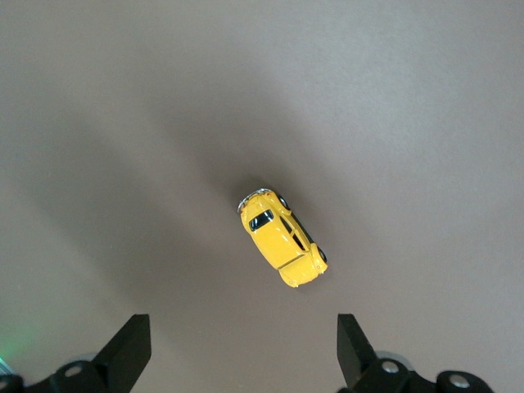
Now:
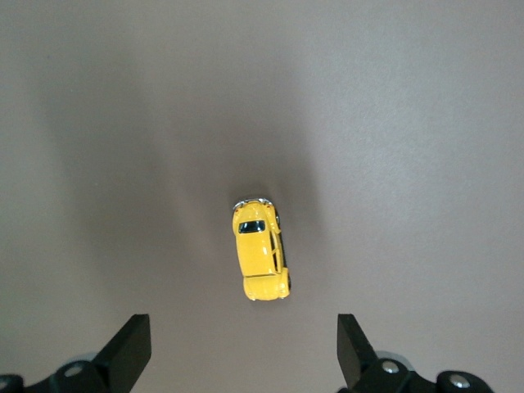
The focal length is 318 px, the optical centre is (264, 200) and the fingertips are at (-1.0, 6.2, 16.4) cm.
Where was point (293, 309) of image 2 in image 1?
[340, 278]
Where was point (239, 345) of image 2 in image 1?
[305, 333]
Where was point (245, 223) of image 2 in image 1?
[254, 219]
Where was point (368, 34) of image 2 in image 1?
out of view
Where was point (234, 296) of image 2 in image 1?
[279, 290]
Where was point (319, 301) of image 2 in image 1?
[361, 260]
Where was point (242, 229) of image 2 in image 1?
[254, 226]
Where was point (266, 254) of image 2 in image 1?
[287, 240]
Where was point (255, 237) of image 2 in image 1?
[269, 228]
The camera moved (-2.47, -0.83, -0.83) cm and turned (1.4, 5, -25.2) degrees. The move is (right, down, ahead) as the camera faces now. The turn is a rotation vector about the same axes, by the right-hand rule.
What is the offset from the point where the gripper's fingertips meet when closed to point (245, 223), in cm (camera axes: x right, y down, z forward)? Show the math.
In image 1: (254, 219)
Lens distortion: small
Corrected for the turn = (254, 219) rotated by (-1.4, -5, 25.2) degrees = (218, 215)
Disparity in x = 218 - 245 = -27 px
Pixels from centre = 218 - 264 = -46 px
Depth = (focal length * move right - pixels from centre * move ahead) / disparity = (318 * (-2.47) - (-46) * (-0.83)) / (-27) = (-785.46 - 38.18) / (-27) = -823.64 / (-27) = 30.5 cm
Right of the camera = (x - centre x) * depth / focal length = (245 - 264) * 30.5 / 318 = -1.8 cm
Down from the camera = (y - centre y) * depth / focal length = (223 - 200) * 30.5 / 318 = 2.2 cm
From the fingertips = (right, down, depth) - fingertips = (-1.8, 2.2, 30.5) - (-1.0, 6.2, 16.4) = (-0.8, -4.0, 14.1) cm
Between the fingers? no
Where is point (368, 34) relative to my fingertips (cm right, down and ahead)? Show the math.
In image 1: out of view, so can't triangulate
Depth: about 27.6 cm
Right of the camera = (x - centre x) * depth / focal length = (368 - 264) * 27.6 / 318 = 9.0 cm
Down from the camera = (y - centre y) * depth / focal length = (34 - 200) * 27.6 / 318 = -14.4 cm
From the fingertips = (right, down, depth) - fingertips = (9.0, -14.4, 27.6) - (-1.0, 6.2, 16.4) = (10.0, -20.6, 11.2) cm
Between the fingers? no
